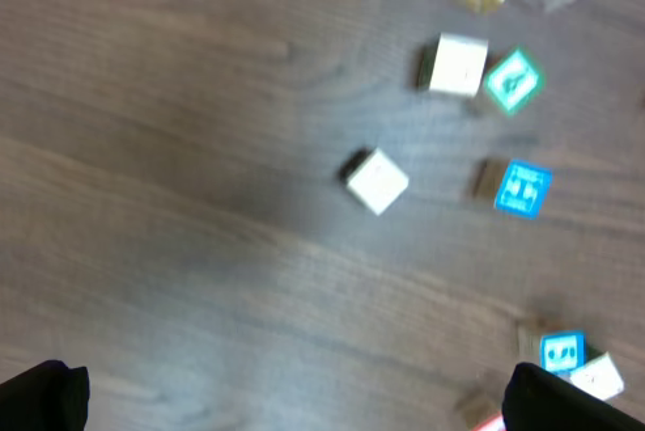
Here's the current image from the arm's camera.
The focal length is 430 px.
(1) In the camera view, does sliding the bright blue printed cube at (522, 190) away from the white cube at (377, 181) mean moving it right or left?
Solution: Right.
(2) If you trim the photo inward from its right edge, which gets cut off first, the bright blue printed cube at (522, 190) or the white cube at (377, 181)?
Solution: The bright blue printed cube.
